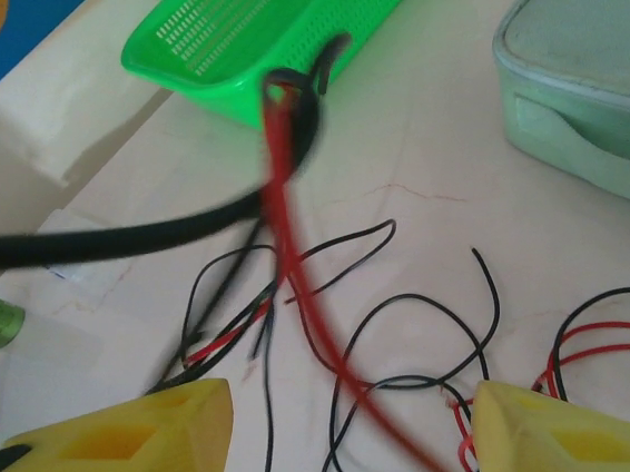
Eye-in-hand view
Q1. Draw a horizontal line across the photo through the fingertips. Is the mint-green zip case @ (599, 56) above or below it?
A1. above

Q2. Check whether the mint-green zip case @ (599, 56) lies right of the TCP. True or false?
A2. true

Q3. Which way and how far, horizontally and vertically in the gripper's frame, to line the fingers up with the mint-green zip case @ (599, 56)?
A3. right by 13.7 centimeters, then up by 5.8 centimeters

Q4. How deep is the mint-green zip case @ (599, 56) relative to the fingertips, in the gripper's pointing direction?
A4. 19.5 centimeters

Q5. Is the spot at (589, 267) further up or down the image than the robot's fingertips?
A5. up

